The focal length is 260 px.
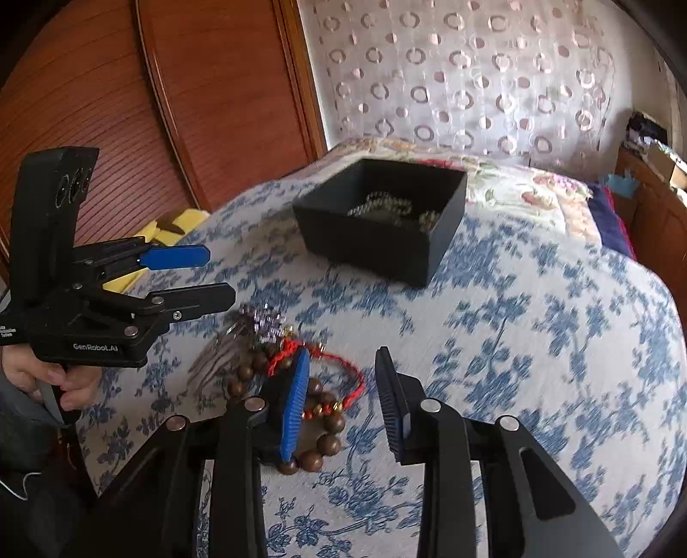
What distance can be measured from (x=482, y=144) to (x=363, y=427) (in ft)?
6.845

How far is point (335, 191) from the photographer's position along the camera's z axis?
0.265 meters

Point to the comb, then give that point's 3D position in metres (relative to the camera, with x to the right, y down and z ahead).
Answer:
(240,339), at (-0.082, 0.040, 0.201)

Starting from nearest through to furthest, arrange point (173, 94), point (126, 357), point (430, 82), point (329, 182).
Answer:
1. point (126, 357)
2. point (329, 182)
3. point (173, 94)
4. point (430, 82)

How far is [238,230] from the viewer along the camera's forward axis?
0.330m

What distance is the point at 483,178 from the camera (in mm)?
919

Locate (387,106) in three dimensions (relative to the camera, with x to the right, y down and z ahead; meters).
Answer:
(0.354, -1.432, 1.690)

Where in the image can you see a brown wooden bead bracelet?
[320,449]

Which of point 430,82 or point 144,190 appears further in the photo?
point 430,82

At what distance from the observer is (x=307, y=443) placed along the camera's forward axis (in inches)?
5.35

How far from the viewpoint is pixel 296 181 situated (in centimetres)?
40.8

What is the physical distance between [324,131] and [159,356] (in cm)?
240.0

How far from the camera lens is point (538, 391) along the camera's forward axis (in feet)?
0.414

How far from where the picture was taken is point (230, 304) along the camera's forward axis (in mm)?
149

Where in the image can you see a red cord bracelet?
(338, 361)

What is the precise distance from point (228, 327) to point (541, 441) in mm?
249

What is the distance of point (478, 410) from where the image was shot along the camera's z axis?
13.1 centimetres

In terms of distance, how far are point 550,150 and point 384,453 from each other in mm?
2148

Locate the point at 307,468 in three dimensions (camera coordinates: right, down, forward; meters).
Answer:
(-0.019, 0.097, 0.119)

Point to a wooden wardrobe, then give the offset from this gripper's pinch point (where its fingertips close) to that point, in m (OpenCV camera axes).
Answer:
(172, 107), offset (-0.569, -0.645, 0.460)

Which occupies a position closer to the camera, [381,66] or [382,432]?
[382,432]
